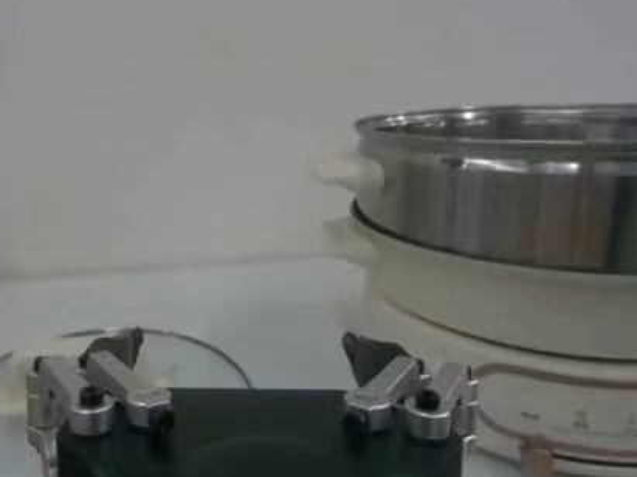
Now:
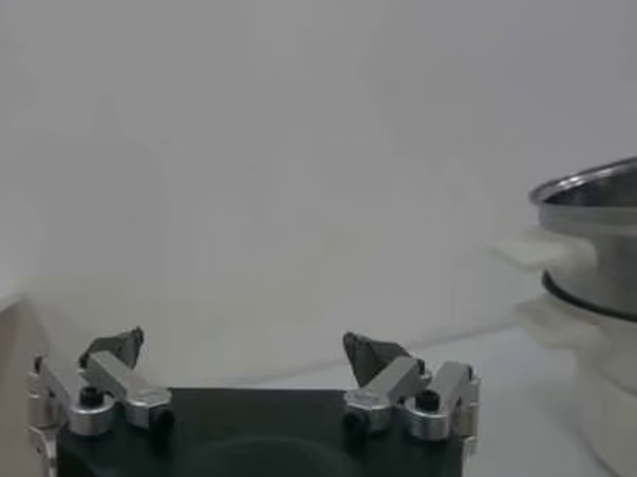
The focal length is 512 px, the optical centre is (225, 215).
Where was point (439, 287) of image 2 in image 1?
[285, 207]
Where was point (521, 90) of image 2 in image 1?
[394, 32]
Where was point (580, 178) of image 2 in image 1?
[404, 119]
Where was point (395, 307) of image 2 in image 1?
[243, 220]
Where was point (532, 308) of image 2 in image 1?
[334, 225]
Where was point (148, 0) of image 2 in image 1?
out of view
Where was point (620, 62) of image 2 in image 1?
[483, 25]
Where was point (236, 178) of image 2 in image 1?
[105, 65]
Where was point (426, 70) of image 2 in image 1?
out of view
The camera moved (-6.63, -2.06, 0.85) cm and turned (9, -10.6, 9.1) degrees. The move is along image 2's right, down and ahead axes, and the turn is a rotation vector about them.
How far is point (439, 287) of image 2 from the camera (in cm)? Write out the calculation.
Same point in image 1: (285, 207)
Lens distortion: small
With the camera's turn undone = (285, 207) rotated by (-9, 10.6, -9.1) degrees = (389, 271)
Disparity in x = 389 − 439 = -50 px
Pixels from centre = 389 − 225 = 164 px
Depth = (focal length × move right − pixels from centre × move ahead) / disparity = (512 × (-6.63) − 164 × 0.85) / (-50) = (-3394.56 − 139.4) / (-50) = -3533.96 / (-50) = 70.7 cm
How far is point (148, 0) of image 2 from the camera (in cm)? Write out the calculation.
Same point in image 1: out of view, so can't triangulate
Depth ≈ 68.3 cm
